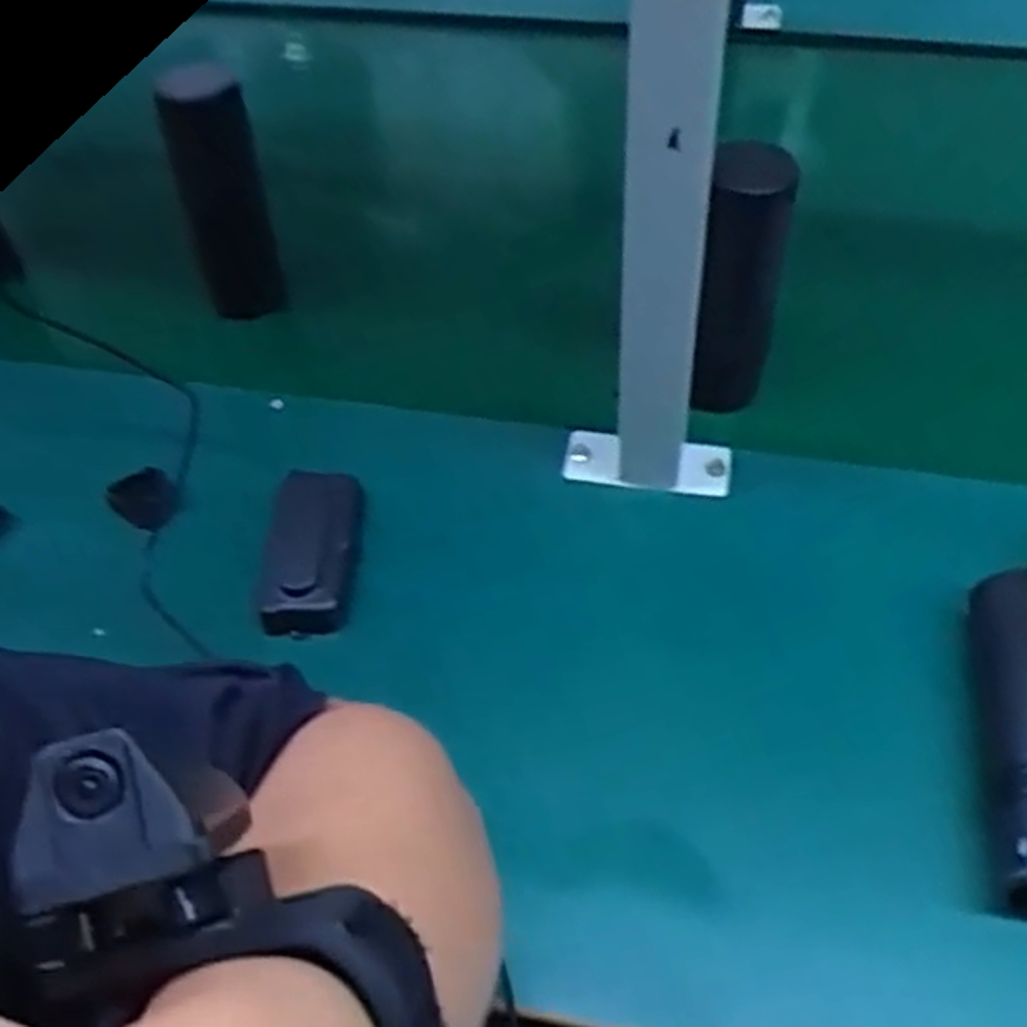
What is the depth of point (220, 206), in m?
0.721
